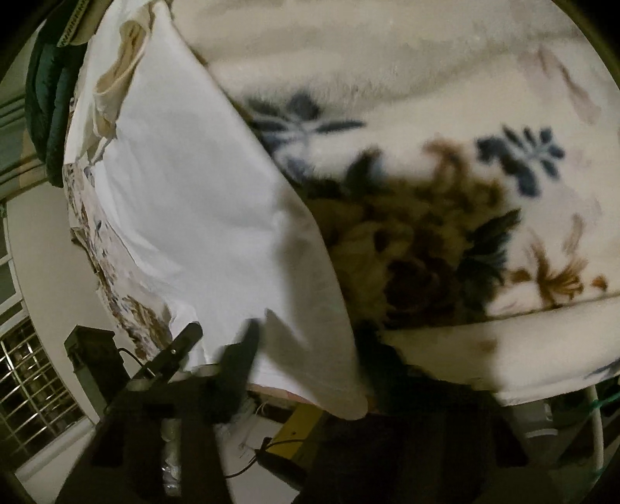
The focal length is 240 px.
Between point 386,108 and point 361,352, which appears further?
point 361,352

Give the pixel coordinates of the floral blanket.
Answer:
(426, 232)

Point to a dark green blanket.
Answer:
(50, 96)

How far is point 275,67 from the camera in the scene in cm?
6.8

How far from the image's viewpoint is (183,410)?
0.057 metres

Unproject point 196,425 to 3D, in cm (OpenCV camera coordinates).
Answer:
(-3.1, 4.6, 5.1)

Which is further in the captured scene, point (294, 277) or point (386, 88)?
point (294, 277)

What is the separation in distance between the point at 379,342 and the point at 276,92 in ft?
0.378

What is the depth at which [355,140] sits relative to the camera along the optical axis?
0.073 m

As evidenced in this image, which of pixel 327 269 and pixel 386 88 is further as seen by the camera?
pixel 327 269

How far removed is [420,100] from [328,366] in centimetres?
12.2

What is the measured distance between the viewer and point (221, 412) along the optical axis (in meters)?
0.058

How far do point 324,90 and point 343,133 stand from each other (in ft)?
0.058

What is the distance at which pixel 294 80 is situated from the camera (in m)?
0.068

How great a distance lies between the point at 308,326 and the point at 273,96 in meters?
0.103

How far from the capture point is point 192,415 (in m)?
0.054

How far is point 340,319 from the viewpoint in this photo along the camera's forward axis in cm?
9.8

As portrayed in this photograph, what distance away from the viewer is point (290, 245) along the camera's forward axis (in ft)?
0.325

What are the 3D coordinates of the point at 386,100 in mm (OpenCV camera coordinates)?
(26, -53, 60)
